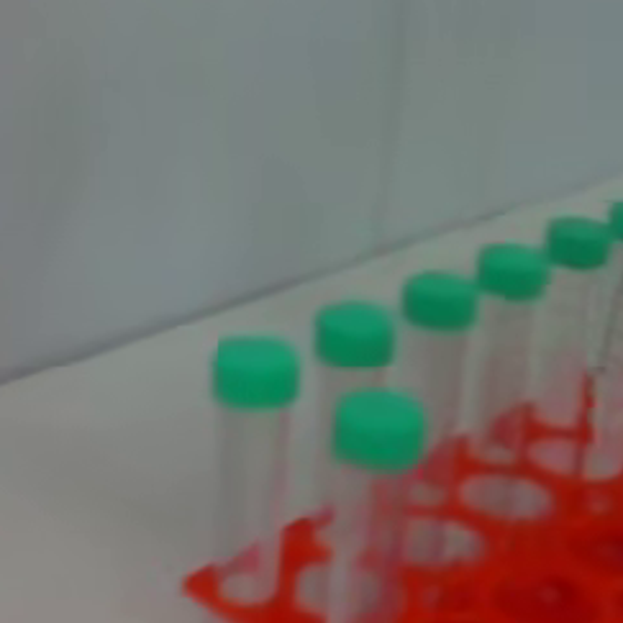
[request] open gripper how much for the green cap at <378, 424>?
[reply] 2.0 cm.
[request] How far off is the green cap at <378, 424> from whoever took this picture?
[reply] 34.4 cm.
